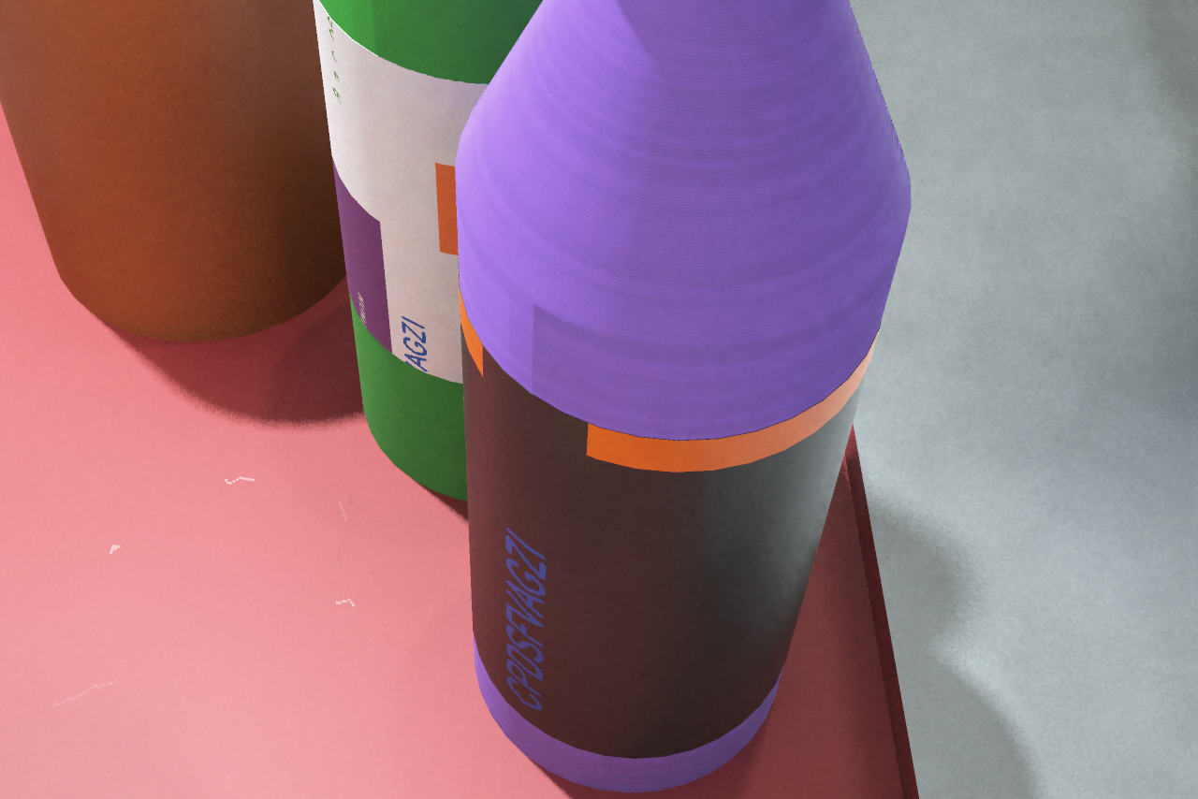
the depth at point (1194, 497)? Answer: About 0.335 metres
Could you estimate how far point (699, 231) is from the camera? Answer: About 0.191 metres
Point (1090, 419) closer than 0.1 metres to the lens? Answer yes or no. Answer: No
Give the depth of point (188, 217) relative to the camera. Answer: About 0.330 metres
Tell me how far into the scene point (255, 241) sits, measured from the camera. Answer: About 0.342 metres
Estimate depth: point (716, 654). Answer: About 0.265 metres
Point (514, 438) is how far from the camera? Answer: About 0.229 metres
